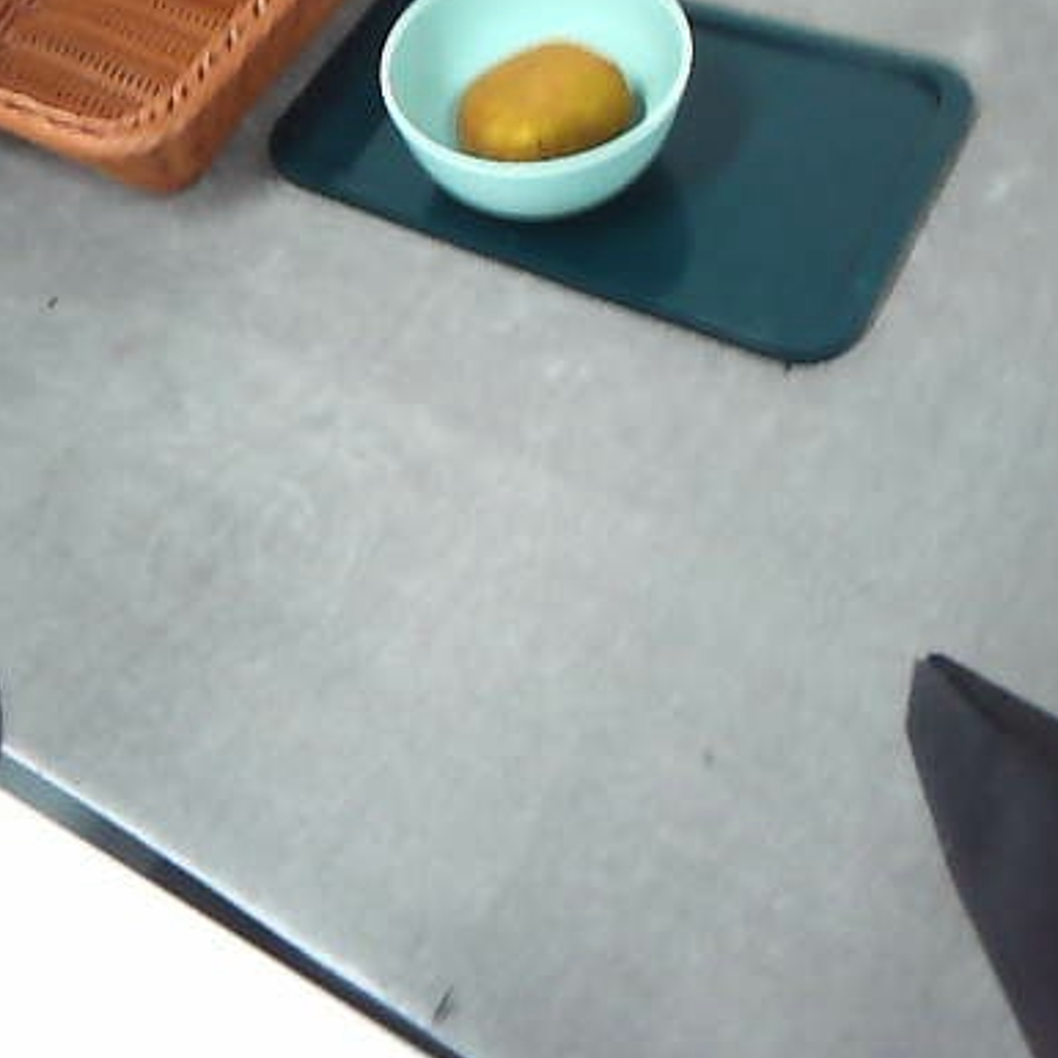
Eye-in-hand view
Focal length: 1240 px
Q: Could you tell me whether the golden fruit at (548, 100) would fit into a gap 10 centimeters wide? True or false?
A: true
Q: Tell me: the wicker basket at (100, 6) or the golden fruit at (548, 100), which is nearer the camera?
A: the golden fruit
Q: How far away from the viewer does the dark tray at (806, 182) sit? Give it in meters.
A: about 0.497 meters
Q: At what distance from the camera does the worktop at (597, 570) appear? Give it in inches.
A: about 16.7 inches
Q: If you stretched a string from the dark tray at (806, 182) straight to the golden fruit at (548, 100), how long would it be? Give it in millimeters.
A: about 111 millimeters
